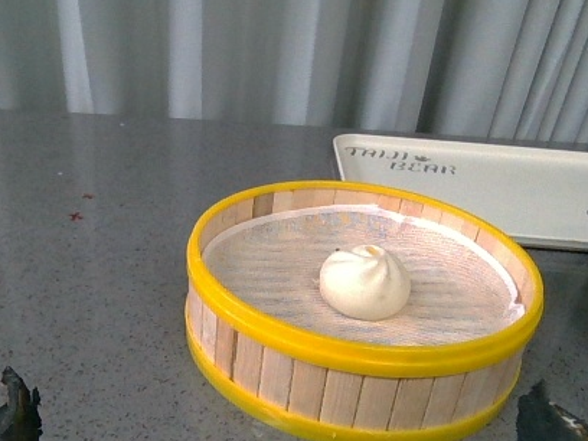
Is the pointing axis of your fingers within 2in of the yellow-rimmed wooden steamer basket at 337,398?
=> no
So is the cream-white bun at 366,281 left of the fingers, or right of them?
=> right
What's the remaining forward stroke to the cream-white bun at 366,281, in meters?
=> 0.226m
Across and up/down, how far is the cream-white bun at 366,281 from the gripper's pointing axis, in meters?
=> right: 0.079m and down: 0.097m
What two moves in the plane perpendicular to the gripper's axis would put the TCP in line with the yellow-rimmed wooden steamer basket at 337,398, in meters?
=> right: 0.049m and down: 0.118m
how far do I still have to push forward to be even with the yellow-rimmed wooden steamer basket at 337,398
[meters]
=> 0.144m
